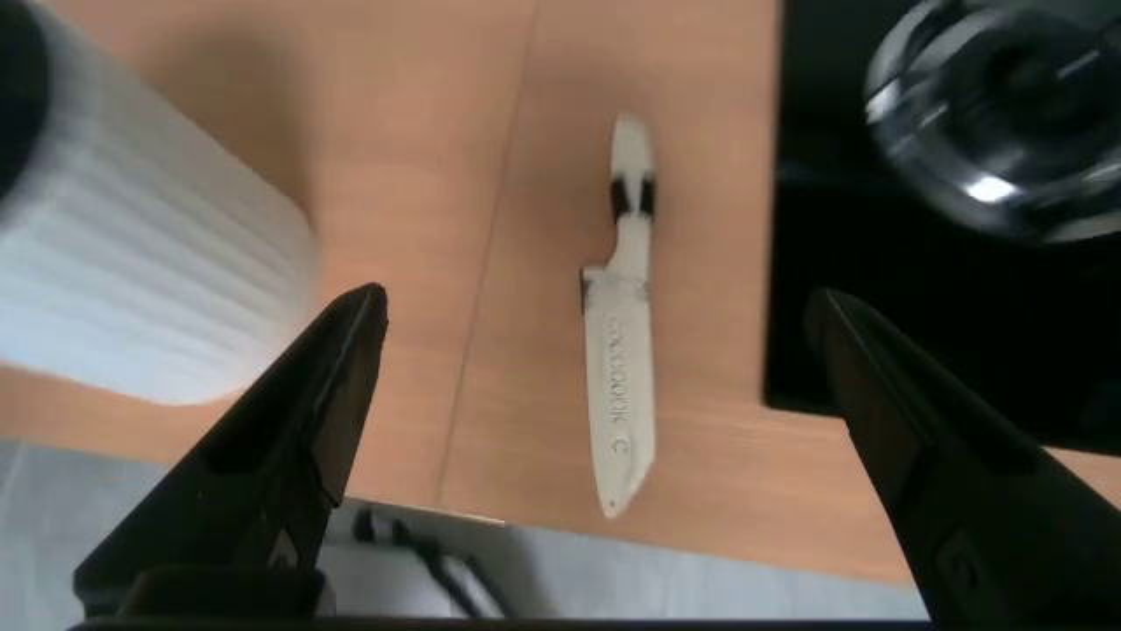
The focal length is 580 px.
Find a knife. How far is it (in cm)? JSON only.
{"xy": [620, 377], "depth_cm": 37.3}
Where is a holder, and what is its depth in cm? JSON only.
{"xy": [141, 263], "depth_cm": 26.6}
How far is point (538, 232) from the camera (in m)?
0.42
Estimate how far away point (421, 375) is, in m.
0.39
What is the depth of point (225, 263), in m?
0.32
